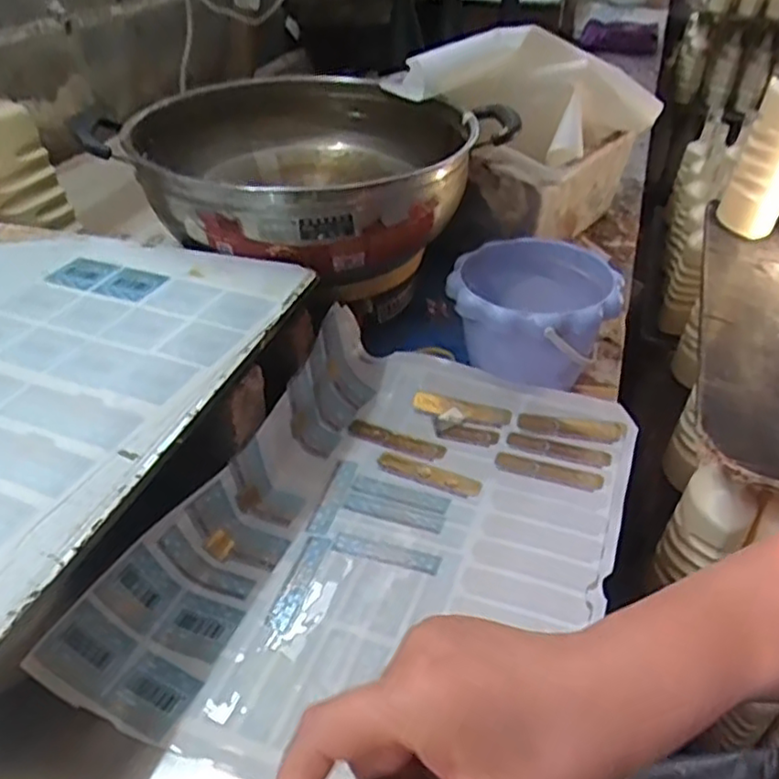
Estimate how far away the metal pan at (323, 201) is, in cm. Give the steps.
Endpoints: (72, 126), (461, 201)
Real size ≈ 40.3 cm
Apparent size = √((461 − 72)² + (201 − 126)²) = 396 px
Focal length ≈ 690 px
Depth = focal length × real size / apparent size = 690 × 40.3 / 396 = 70.2 cm
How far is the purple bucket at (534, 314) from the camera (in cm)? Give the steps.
Endpoints: (446, 295), (625, 295)
Real size ≈ 17.3 cm
Apparent size = 625 − 446 = 179 px
Depth = focal length × real size / apparent size = 690 × 17.3 / 179 = 66.7 cm
